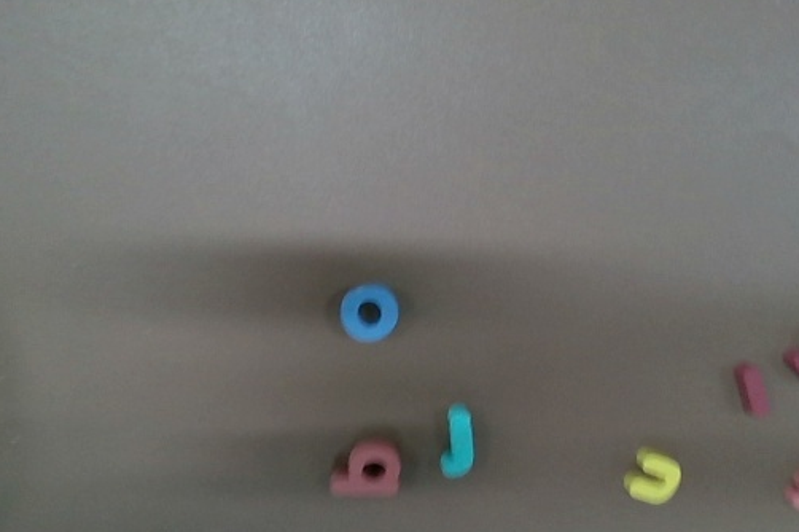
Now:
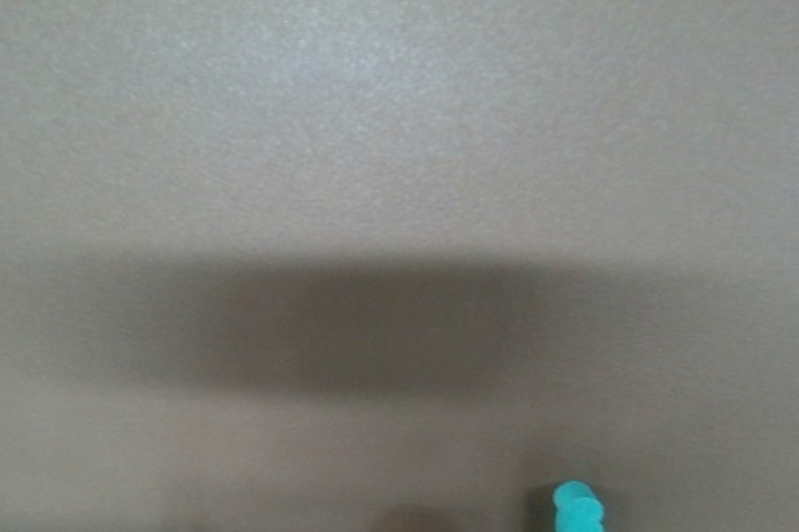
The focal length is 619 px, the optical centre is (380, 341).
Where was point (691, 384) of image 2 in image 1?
[511, 353]
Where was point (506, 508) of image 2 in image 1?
[423, 422]
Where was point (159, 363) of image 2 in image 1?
[243, 358]
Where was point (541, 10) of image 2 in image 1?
[425, 182]
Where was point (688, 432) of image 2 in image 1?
[511, 377]
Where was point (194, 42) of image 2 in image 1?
[259, 203]
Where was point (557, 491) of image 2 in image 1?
[448, 411]
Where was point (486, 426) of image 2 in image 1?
[410, 380]
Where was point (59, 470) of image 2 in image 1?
[190, 416]
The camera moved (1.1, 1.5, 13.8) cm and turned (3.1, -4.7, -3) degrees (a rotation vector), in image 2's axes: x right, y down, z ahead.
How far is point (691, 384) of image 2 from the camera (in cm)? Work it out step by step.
Same point in image 1: (511, 353)
Lens distortion: small
Corrected for the turn = (511, 353) rotated by (-3.1, 4.7, 3) degrees = (564, 396)
Parallax in x = 564 - 691 = -127 px
Pixels from centre = 564 - 380 = 184 px
Depth = (focal length * move right - pixels from centre * move ahead) / parallax = (619 * 1.1 - 184 * 13.8) / (-127) = (680.9 - 2539.2) / (-127) = -1858.3 / (-127) = 14.6 cm
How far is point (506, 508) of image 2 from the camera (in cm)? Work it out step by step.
Same point in image 1: (423, 422)
Lens distortion: small
Corrected for the turn = (423, 422) rotated by (-3.1, 4.7, 3) degrees = (470, 461)
Parallax in y = 461 - 508 = -47 px
Pixels from centre = 461 - 341 = 120 px
Depth = (focal length * move down - pixels from centre * move ahead) / parallax = (619 * 1.5 - 120 * 13.8) / (-47) = (928.5 - 1656) / (-47) = -727.5 / (-47) = 15.5 cm
